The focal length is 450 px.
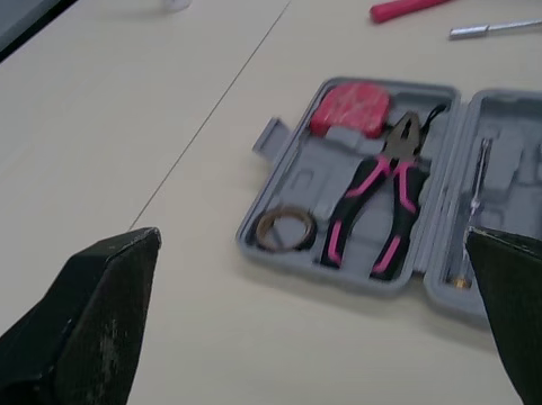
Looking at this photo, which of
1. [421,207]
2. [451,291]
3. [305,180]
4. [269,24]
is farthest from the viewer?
[269,24]

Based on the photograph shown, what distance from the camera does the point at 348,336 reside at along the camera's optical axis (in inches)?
10.34

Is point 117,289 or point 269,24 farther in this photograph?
point 269,24

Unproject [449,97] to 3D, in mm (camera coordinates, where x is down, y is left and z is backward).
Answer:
(-87, -146, -360)

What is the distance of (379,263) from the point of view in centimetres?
27.7

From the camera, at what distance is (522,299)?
0.080 meters

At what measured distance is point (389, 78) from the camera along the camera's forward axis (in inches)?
16.53

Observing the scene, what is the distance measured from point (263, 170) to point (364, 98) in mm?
106

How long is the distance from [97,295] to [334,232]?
240 mm

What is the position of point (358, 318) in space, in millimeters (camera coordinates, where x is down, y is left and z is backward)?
(71, -54, -269)

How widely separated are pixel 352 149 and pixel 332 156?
1.7 cm

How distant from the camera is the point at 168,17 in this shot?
24.53 inches

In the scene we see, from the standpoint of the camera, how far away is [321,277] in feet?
0.957

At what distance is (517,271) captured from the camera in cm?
8.1

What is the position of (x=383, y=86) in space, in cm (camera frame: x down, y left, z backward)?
(-10.3, -10.0, -38.8)

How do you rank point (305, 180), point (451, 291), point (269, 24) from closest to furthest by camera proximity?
1. point (451, 291)
2. point (305, 180)
3. point (269, 24)

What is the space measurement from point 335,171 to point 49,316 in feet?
0.978

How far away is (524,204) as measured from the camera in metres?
0.288

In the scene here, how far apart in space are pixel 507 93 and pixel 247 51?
0.955 feet

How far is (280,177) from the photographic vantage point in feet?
1.136

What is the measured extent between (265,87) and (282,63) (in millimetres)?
44

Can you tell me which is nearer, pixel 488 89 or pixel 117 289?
pixel 117 289
